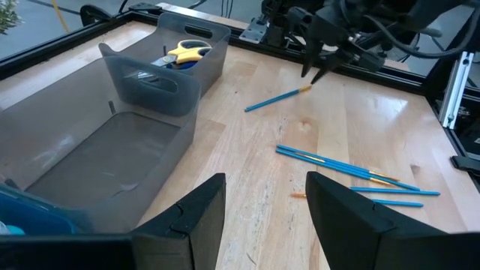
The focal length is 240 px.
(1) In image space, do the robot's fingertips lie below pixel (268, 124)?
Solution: Yes
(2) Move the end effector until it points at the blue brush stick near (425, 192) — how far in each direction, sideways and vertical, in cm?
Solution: Right by 23.4 cm; down by 12.3 cm
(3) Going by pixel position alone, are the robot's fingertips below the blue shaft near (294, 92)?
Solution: Yes
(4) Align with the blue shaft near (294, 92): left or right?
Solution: Right
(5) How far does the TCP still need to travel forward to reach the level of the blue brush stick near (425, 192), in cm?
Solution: 18.1 cm
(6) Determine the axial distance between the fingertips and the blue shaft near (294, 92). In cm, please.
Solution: 36.7 cm
